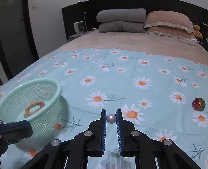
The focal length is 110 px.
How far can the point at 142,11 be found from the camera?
3.378 ft

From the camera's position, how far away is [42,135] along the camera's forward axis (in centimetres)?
20.1

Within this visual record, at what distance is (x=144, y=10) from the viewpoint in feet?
3.378

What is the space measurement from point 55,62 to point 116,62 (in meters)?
0.369

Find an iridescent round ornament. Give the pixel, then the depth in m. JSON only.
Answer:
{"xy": [198, 104], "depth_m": 0.204}

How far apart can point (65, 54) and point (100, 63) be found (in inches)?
13.57

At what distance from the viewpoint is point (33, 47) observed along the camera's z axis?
1.462 meters

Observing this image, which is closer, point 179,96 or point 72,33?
point 179,96

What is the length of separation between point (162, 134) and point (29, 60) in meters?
1.953

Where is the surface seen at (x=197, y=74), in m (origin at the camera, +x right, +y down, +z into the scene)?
(0.413, -0.046, 0.336)

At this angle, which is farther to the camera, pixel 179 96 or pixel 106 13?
pixel 106 13

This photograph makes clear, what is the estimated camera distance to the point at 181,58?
1.544 feet

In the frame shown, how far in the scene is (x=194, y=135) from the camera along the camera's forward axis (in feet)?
0.509

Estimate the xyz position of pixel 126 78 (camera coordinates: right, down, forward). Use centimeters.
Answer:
(7.7, -2.0, 35.8)

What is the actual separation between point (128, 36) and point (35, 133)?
1055 mm

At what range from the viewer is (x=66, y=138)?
202 mm

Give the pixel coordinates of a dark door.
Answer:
(12, 23)

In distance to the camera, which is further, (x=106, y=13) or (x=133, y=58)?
(x=106, y=13)

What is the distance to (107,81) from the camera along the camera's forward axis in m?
0.355
